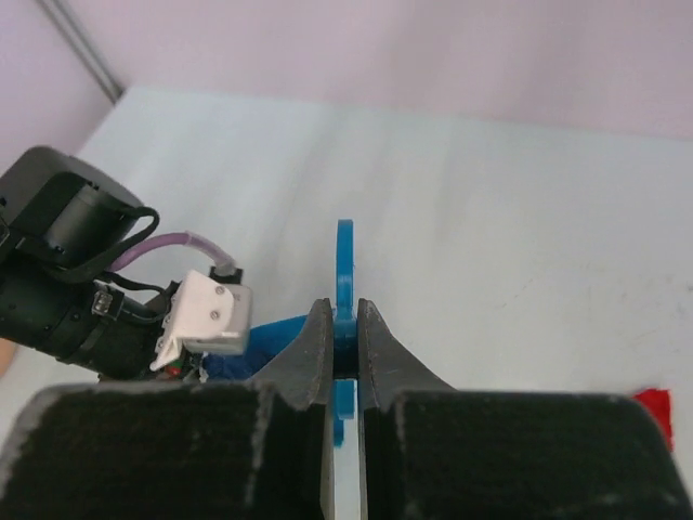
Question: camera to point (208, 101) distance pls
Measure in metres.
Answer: 0.760 meters.

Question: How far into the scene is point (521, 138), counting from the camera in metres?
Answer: Around 0.610 meters.

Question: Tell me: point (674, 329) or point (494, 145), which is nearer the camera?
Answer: The closer one is point (674, 329).

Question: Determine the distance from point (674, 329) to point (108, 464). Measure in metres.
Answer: Somewhere around 0.553 meters.

